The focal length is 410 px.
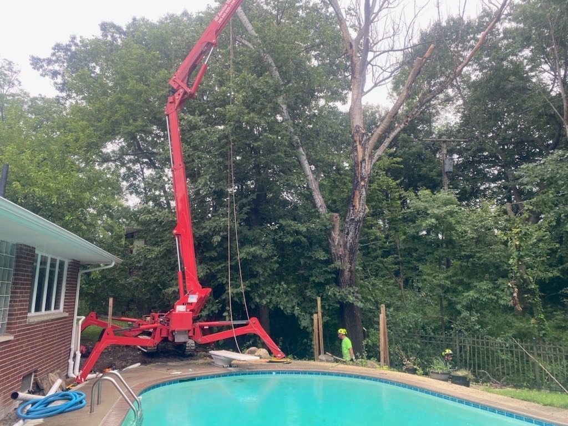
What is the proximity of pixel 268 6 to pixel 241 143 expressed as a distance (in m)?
6.96

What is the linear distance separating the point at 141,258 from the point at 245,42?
9.14 m

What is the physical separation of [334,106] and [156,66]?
316 inches

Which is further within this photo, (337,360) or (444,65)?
(444,65)

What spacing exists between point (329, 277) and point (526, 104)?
12.7 meters

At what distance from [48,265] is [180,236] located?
10.1 feet

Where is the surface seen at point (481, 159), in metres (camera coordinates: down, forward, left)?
(-2.75, 20.83, -10.15)

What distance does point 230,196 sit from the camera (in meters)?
13.8

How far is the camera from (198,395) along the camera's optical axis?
8.77 metres

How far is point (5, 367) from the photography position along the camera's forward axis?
5961mm

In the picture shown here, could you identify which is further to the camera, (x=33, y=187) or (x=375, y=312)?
(x=375, y=312)

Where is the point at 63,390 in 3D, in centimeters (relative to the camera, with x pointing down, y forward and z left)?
(338, 772, 419)

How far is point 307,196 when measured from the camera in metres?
15.0

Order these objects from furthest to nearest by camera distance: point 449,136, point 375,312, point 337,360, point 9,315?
point 449,136, point 375,312, point 337,360, point 9,315

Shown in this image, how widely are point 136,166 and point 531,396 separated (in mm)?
18705

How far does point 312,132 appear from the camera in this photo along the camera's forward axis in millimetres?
15062

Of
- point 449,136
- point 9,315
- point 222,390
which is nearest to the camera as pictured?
point 9,315

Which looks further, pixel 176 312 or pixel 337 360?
pixel 337 360

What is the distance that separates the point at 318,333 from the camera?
13547 mm

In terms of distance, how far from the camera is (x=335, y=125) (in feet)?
51.4

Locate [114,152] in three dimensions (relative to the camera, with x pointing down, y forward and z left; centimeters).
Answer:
(-291, 1966, 821)

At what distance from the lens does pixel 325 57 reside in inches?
677

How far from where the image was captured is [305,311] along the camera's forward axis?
45.9 feet
